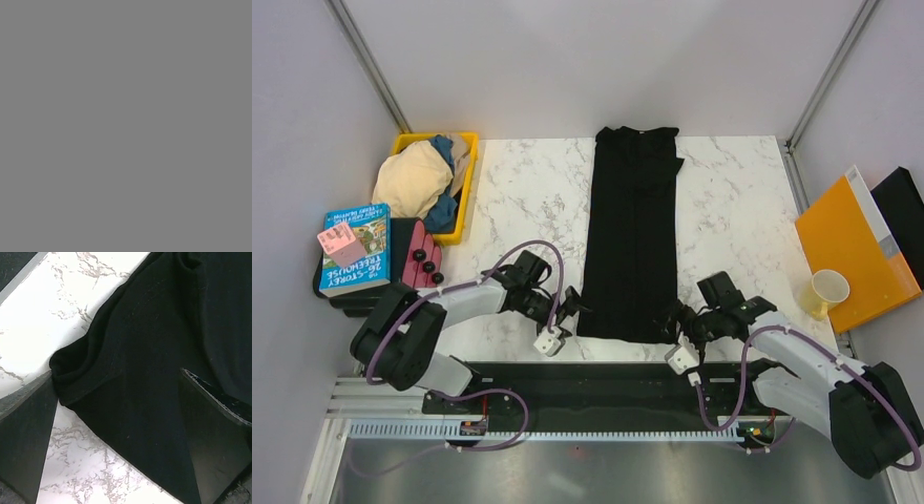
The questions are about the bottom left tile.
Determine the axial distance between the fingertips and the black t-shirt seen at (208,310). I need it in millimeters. About 70 mm
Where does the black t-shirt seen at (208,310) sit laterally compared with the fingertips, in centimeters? 7.1 cm to the right
